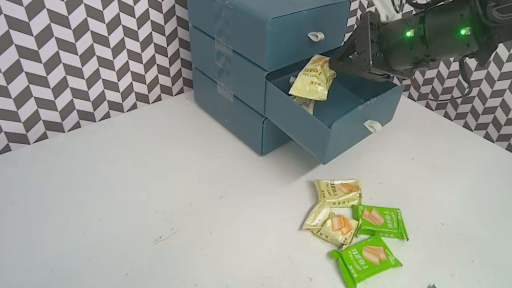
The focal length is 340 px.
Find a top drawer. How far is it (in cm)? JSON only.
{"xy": [277, 18], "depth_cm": 47.9}
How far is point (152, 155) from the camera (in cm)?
55.9
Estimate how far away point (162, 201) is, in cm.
48.6
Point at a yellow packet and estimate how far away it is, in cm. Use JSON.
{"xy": [314, 80], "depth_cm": 49.9}
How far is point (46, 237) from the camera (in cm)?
42.4
